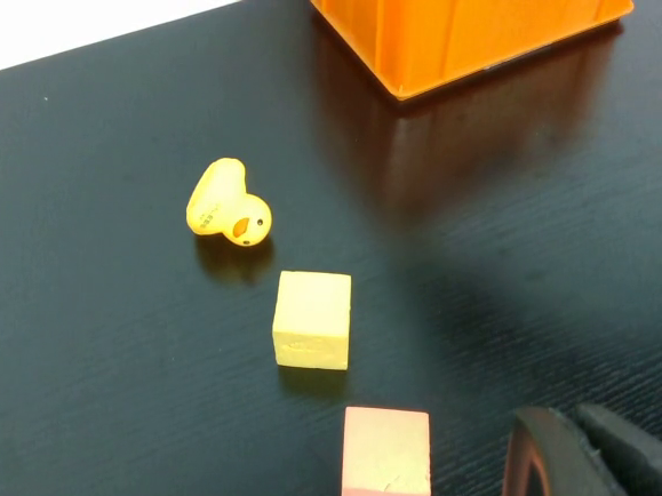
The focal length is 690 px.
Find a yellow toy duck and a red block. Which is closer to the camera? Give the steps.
Yellow toy duck: at (229, 204), depth ≈ 39.7 cm
Red block: at (388, 464), depth ≈ 29.9 cm
Comparison: 29.9 < 39.7
Closer: red block
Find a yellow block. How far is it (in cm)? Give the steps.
Pixel: (311, 320)
Endpoints: (309, 369), (314, 272)
Apparent size = √((314 − 309)² + (369 − 272)²) = 97 px
Real size ≈ 5.2 cm
Depth = focal length × real size ÷ apparent size = 690 × 5.2 ÷ 97 = 37.0 cm
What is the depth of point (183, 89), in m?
0.515
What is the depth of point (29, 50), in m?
0.537
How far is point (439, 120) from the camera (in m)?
0.483
